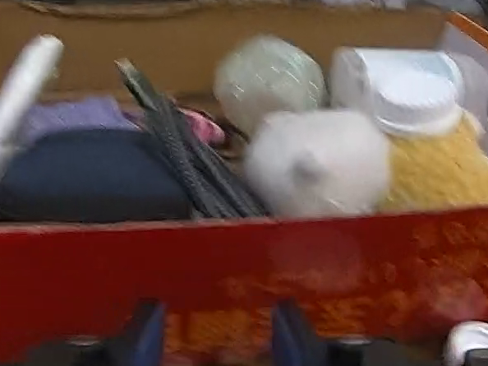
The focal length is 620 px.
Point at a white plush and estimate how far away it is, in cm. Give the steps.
Location: (319, 159)
Endpoints: (243, 164), (389, 164)
Size in pixels = 389 - 243 = 146 px
Actual size ≈ 6.6 cm
Distance = focal length * actual size / size in pixels = 620 * 6.6 / 146 = 28.0 cm
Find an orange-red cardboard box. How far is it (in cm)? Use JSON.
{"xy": [75, 269], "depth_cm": 17.2}
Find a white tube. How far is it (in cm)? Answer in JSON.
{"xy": [9, 114], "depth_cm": 21.3}
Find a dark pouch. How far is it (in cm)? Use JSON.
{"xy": [84, 183], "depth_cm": 19.9}
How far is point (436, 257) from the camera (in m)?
0.200
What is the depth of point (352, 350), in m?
0.106
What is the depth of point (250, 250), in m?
0.180
